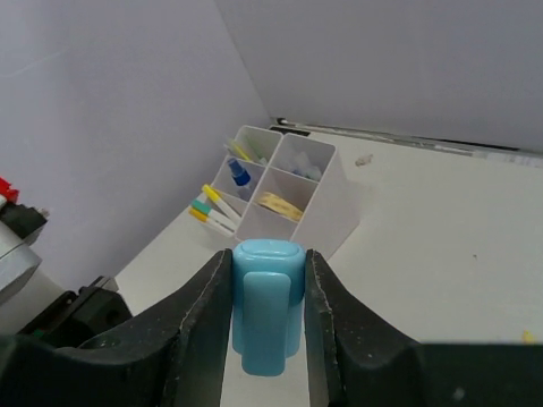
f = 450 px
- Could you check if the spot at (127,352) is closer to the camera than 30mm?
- Nope.
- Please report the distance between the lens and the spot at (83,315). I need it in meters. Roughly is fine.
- Relative to the camera, the spot at (83,315) sits at a depth of 0.20m.
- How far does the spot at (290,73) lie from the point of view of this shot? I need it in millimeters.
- Seen from the camera, the spot at (290,73) lies at a depth of 837mm.
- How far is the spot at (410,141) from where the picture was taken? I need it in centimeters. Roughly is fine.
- In this image, the depth of the spot at (410,141) is roughly 74cm.
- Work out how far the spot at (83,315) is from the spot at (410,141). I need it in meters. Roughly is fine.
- In the real scene, the spot at (83,315) and the spot at (410,141) are separated by 0.65m, point to point.
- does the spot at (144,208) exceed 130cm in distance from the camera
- Nope.
